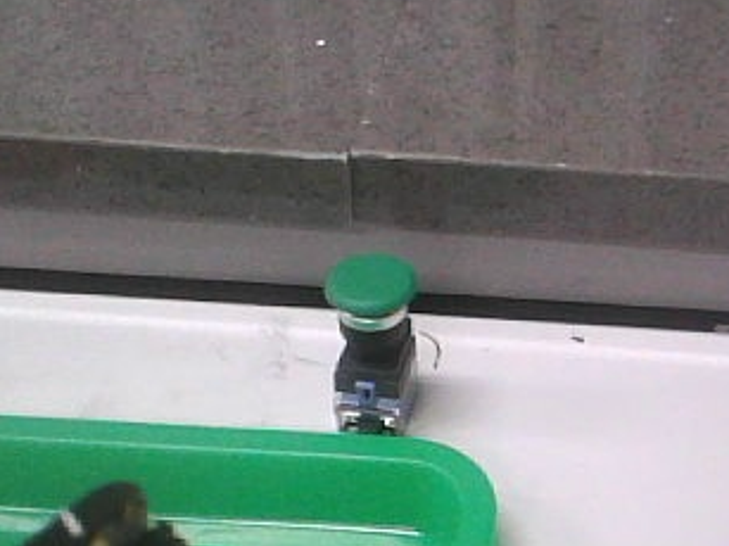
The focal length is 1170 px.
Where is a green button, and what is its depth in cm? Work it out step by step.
Pixel: (366, 283)
Opposite edges: (326, 286), (416, 286)
Size in the image = 416 - 326 = 90 px
True size ≈ 3.7 cm
Depth = focal length * true size / size in the image = 1170 * 3.7 / 90 = 48.1 cm
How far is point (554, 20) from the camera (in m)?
0.654
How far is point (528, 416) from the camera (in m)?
0.528
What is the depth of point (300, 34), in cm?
62.9
